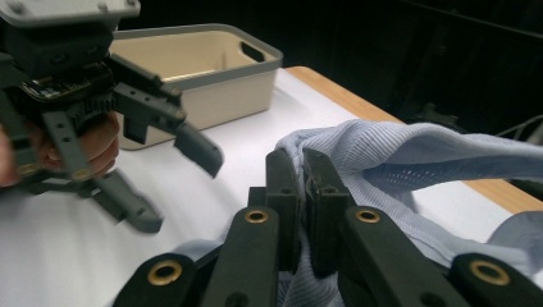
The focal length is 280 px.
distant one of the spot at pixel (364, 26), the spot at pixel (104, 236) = The spot at pixel (364, 26).
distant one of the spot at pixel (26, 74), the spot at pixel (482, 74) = The spot at pixel (482, 74).
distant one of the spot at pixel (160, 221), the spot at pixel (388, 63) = The spot at pixel (388, 63).
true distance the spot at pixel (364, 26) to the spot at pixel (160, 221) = 5 feet.
